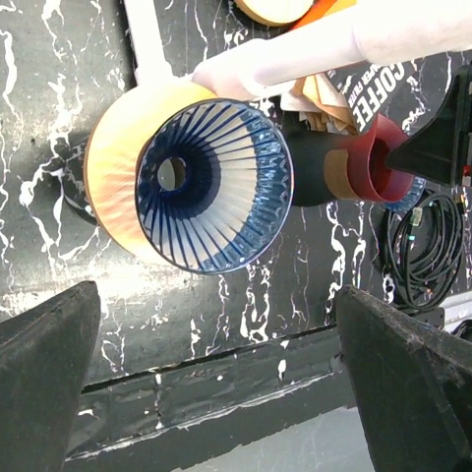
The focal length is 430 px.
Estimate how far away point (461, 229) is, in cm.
68.2
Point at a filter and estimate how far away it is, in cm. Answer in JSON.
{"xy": [214, 162], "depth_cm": 28.4}
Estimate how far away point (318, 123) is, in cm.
46.4
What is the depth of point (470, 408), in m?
0.07
